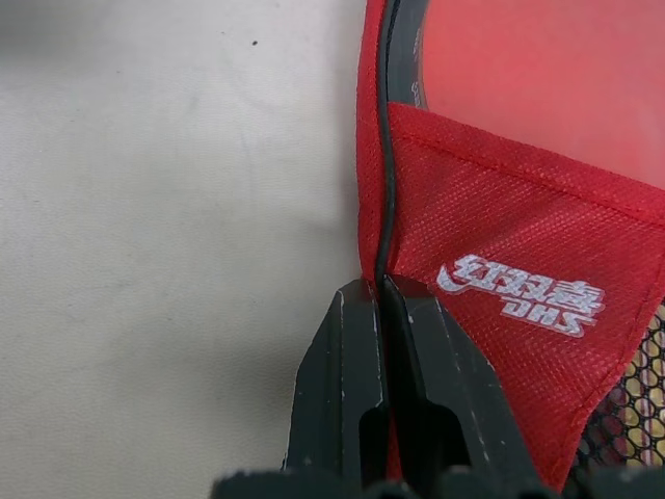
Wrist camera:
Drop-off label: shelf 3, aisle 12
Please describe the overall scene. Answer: A dark two-fingered gripper reaches in from the bottom of the view, with the black-trimmed edge of a red fabric item between its fingers. The fabric bears white printed lettering, and a smooth red surface is visible above it. A pale, largely empty surface fills the left side, while black mesh appears at the lower right.
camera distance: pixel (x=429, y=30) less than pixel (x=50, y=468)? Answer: no
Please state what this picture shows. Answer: The picture shows a dark gripper at the edge of a red fabric item with black trim, against a pale surface.
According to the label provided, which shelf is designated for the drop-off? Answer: The designated shelf is shelf 3.
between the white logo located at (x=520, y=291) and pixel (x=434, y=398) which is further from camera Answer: the white logo located at (x=520, y=291)
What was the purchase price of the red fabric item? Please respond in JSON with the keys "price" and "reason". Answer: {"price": null, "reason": "The purchase price cannot be determined from the photo."}
